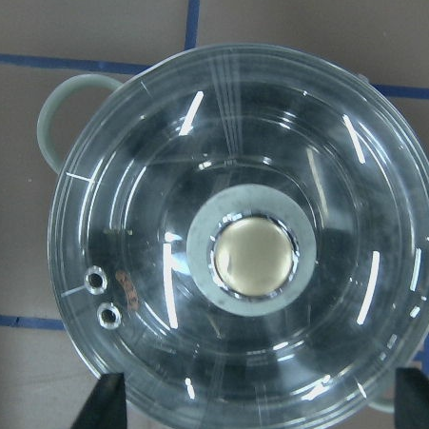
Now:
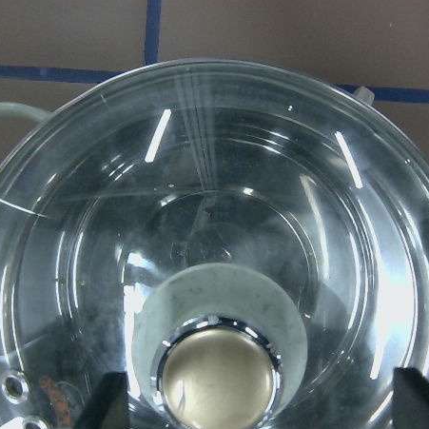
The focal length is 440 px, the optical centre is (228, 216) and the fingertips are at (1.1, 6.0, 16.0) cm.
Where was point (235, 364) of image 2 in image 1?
[265, 241]
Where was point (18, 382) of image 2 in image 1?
[99, 277]
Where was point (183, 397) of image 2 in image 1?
[229, 264]
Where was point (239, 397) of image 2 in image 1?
[268, 265]
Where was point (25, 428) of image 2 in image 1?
[102, 314]
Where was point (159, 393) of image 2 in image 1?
[211, 265]
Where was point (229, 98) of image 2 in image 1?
[256, 75]
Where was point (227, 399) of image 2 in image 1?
[260, 266]
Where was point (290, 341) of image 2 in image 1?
[304, 241]
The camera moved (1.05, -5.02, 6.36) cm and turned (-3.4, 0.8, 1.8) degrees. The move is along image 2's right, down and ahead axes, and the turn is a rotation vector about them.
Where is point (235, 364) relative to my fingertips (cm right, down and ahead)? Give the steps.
Same point in image 1: (265, 241)
Lens distortion: small
Without the rotation = (265, 241) rotated by (3.4, -0.8, -1.8) degrees = (259, 214)
Shift in y = 214 - 364 = -150 px
Pixels from centre = 214 - 216 = -2 px
Depth = (focal length * move down - pixels from centre * move ahead) / shift = (440 * (-5.02) - (-2) * 6.36) / (-150) = (-2208.8 - (-12.72)) / (-150) = -2196.08 / (-150) = 14.6 cm
Right of the camera = (x - centre x) * depth / focal length = (235 - 228) * 14.6 / 440 = 0.2 cm
Down from the camera = (y - centre y) * depth / focal length = (364 - 216) * 14.6 / 440 = 4.9 cm
Offset = (right, down, depth) - fingertips = (0.2, 4.9, 14.6) - (1.1, 6.0, 16.0) = (-0.9, -1.1, -1.4) cm
Would the fingertips close on that exact spot? maybe
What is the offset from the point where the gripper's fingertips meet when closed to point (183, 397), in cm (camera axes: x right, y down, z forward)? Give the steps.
Same point in image 1: (229, 264)
Lens distortion: small
Without the rotation = (229, 264) rotated by (3.4, -0.8, -1.8) degrees = (224, 238)
Shift in y = 238 - 397 = -159 px
Pixels from centre = 238 - 216 = 22 px
Depth = (focal length * move down - pixels from centre * move ahead) / shift = (440 * (-5.02) - 22 * 6.36) / (-159) = (-2208.8 - 139.92) / (-159) = -2348.72 / (-159) = 14.8 cm
Right of the camera = (x - centre x) * depth / focal length = (183 - 228) * 14.8 / 440 = -1.5 cm
Down from the camera = (y - centre y) * depth / focal length = (397 - 216) * 14.8 / 440 = 6.1 cm
Offset = (right, down, depth) - fingertips = (-1.5, 6.1, 14.8) - (1.1, 6.0, 16.0) = (-2.6, 0.1, -1.2) cm
Would the fingertips close on that exact spot? maybe
